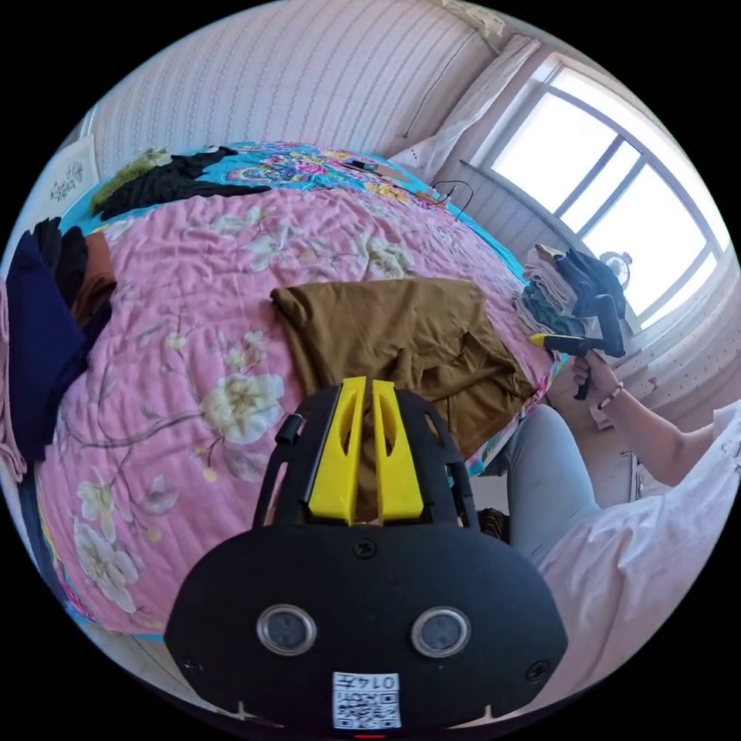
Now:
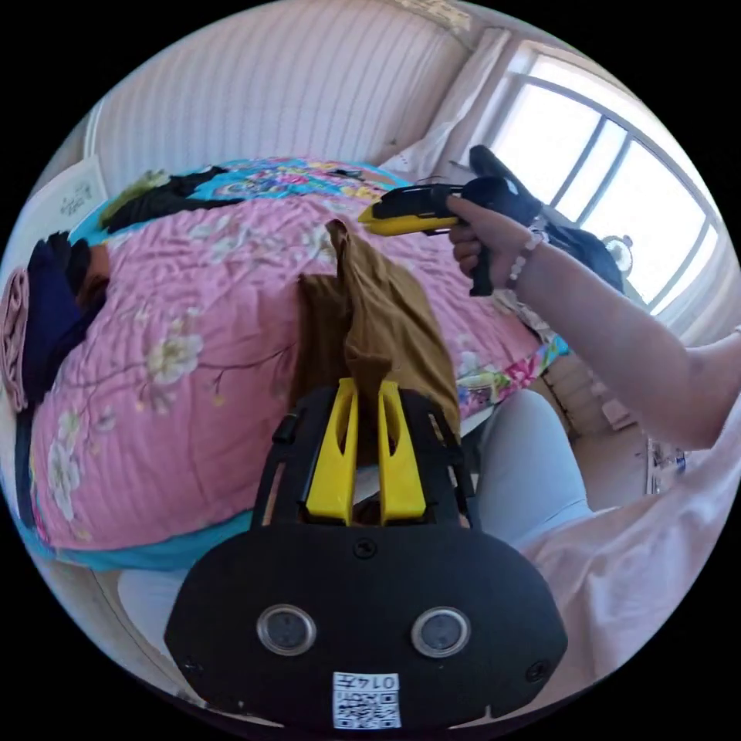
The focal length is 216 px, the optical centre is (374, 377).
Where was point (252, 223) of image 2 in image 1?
[292, 220]
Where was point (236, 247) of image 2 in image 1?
[279, 250]
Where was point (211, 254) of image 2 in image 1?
[252, 256]
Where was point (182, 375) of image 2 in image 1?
[266, 425]
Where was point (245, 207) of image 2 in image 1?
[275, 198]
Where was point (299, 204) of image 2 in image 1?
[334, 202]
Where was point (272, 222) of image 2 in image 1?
[313, 221]
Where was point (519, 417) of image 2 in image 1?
[542, 432]
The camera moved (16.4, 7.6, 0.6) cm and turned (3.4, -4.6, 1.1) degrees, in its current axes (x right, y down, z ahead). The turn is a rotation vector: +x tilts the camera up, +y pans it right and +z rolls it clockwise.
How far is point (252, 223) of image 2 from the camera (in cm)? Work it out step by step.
Same point in image 1: (292, 220)
Lens distortion: too large to triangulate
Depth by eye ≈ 45.4 cm
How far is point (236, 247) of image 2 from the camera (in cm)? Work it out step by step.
Same point in image 1: (279, 250)
Lens distortion: too large to triangulate
Depth by eye ≈ 40.2 cm
